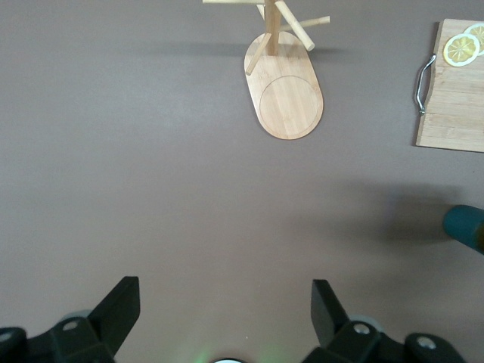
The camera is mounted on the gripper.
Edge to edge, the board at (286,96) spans 13 cm.
